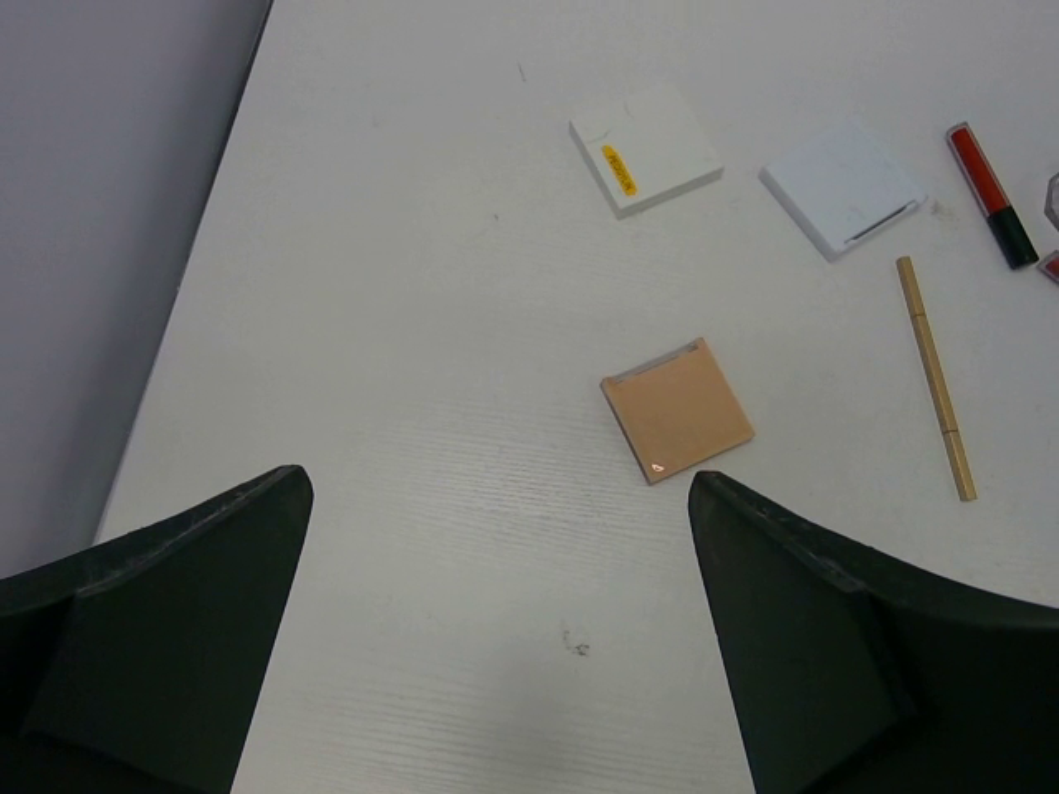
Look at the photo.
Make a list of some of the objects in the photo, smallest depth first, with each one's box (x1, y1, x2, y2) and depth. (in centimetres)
- brown square box: [601, 337, 755, 485], 37.2 cm
- wooden stick: [897, 256, 976, 501], 38.1 cm
- red and black tube: [946, 122, 1039, 270], 39.7 cm
- white square box: [760, 119, 927, 261], 40.3 cm
- white square box: [569, 86, 723, 218], 41.4 cm

